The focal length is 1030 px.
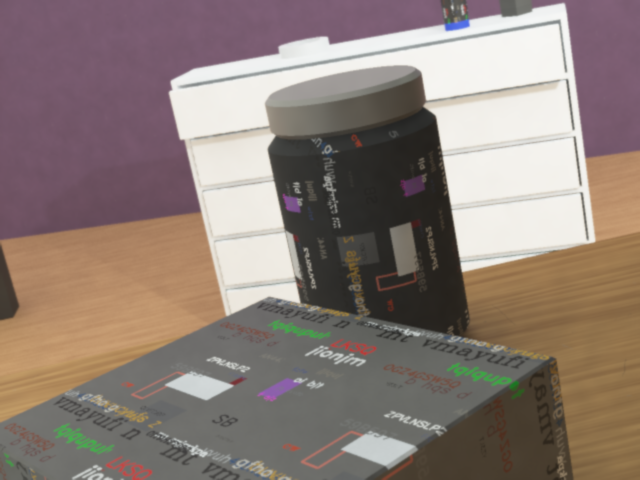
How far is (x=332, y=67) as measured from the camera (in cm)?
205.0

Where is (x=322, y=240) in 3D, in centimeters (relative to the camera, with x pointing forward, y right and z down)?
(38.8, 0.1, 0.0)

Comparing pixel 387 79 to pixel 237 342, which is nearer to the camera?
pixel 237 342

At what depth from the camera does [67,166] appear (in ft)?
11.981

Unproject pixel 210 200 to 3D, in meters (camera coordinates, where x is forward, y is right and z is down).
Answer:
(2.255, -0.240, -0.087)

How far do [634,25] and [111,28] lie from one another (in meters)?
1.690

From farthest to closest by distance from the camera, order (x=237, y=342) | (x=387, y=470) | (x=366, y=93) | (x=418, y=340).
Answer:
(x=366, y=93)
(x=237, y=342)
(x=418, y=340)
(x=387, y=470)

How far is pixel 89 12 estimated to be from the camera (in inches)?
135.99

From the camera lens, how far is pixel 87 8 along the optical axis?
11.322 feet

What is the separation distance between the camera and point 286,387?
29.6 cm

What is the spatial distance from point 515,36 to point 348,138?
5.455 ft

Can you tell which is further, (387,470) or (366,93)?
(366,93)

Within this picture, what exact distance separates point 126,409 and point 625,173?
113.67 inches

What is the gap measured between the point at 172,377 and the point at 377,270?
0.099 meters

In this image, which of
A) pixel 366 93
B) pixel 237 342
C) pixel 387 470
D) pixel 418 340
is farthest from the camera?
pixel 366 93

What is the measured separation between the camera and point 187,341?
348 millimetres

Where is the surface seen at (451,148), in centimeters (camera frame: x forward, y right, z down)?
(211.0, 27.0, -18.8)

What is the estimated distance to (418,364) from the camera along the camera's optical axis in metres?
0.293

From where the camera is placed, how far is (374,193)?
1.240ft

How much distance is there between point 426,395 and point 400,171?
0.125 m

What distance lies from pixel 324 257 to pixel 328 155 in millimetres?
41

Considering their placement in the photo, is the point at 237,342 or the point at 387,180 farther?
the point at 387,180

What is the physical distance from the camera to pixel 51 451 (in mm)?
286
